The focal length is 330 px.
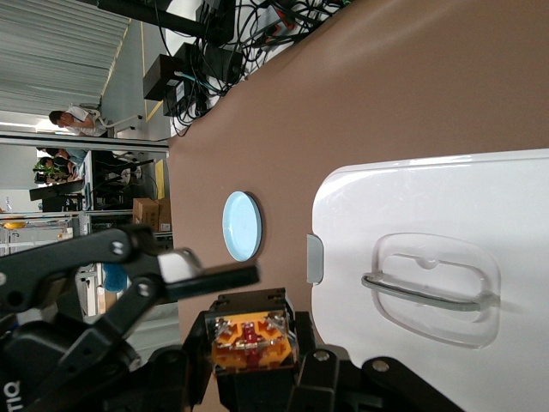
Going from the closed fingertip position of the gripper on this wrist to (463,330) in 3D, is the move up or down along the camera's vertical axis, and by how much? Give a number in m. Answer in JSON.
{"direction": "down", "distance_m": 0.048}

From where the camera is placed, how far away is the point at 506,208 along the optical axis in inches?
10.16

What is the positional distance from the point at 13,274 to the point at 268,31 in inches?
27.90

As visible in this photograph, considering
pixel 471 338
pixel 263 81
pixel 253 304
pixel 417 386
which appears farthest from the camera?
pixel 263 81

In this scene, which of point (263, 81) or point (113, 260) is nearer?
point (113, 260)

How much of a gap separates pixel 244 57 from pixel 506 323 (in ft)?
2.698

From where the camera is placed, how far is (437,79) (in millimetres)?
453

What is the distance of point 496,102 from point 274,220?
496 mm

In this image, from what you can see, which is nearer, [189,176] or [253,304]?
[253,304]

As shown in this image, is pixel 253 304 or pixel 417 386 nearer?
pixel 417 386

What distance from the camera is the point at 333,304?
0.412m

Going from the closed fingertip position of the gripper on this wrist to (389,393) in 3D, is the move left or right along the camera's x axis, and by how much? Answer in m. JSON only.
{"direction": "right", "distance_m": 0.044}

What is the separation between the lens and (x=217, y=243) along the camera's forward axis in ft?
3.446

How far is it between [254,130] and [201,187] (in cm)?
37.8

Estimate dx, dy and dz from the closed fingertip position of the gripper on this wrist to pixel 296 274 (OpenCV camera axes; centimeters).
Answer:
(5.4, 8.6, 56.1)

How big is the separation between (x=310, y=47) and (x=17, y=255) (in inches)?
25.06

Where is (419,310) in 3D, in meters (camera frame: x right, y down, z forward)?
(0.139, 0.100, 0.322)

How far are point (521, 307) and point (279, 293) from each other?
214mm

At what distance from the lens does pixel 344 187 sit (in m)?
0.394

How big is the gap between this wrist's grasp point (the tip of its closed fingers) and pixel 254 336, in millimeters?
32

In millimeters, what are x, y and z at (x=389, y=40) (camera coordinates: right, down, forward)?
(175, -259, 513)

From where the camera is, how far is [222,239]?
101.9 centimetres

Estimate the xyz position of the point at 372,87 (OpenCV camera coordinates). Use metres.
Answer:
(0.158, -0.197, 0.542)

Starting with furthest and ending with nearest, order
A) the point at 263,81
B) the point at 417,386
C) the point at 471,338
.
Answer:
the point at 263,81 → the point at 471,338 → the point at 417,386

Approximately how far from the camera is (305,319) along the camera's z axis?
14.7 centimetres

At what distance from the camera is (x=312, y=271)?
0.436 metres

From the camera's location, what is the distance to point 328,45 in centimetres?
62.1
